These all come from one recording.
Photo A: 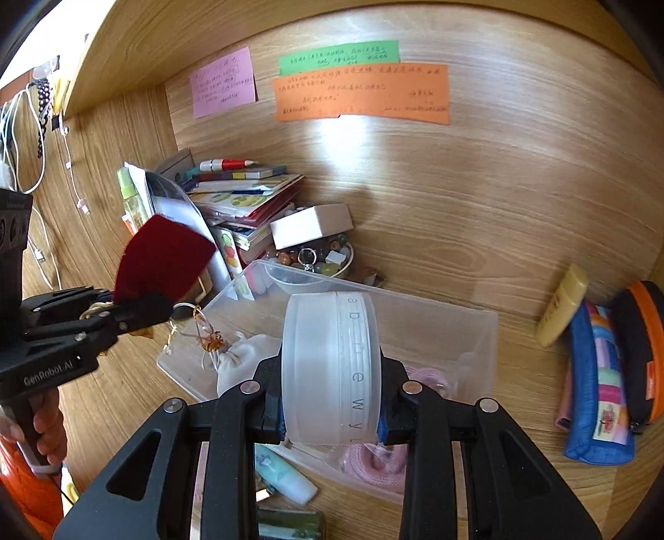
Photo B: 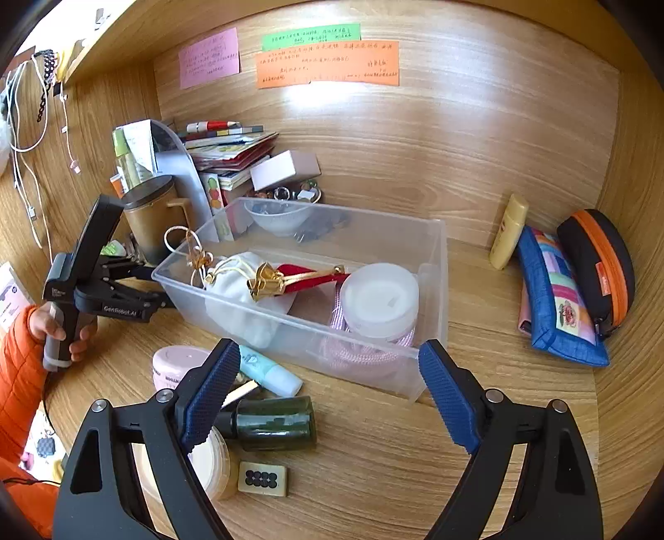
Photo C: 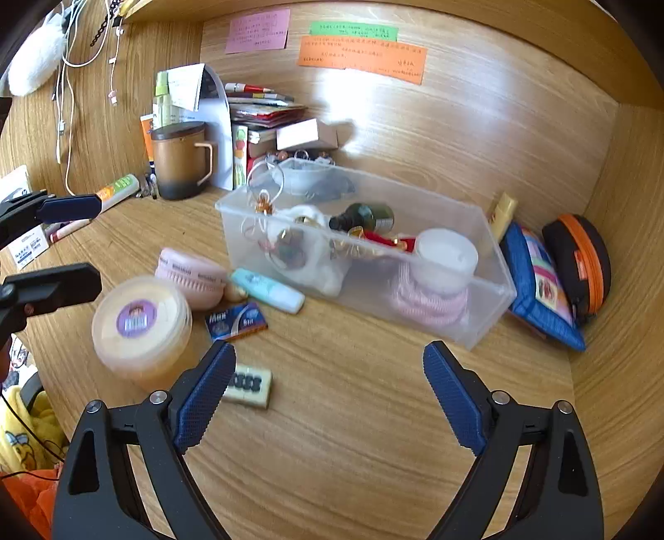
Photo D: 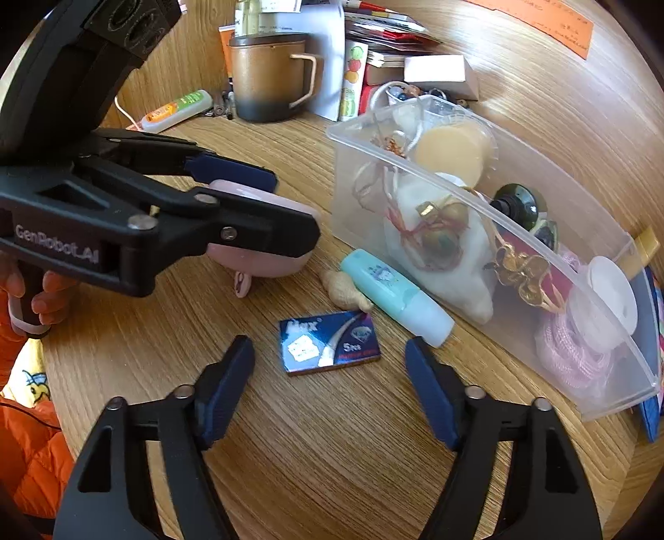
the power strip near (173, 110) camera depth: 25 cm
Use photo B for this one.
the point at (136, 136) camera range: 23 cm
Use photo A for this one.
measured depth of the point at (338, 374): 7 cm
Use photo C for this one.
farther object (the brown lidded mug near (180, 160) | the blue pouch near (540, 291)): the brown lidded mug
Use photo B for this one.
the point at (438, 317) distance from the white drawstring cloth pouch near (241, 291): 17 cm
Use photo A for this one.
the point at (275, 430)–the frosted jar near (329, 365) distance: 3 cm
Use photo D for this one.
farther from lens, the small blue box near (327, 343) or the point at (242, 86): the point at (242, 86)
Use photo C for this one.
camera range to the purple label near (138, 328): 12 cm
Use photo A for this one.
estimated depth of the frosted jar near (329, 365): 7 cm
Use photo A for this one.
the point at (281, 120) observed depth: 27 cm
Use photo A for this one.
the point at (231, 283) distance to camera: 25 cm
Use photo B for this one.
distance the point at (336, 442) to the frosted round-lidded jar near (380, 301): 12 cm
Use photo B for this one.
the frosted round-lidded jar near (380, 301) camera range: 20 cm
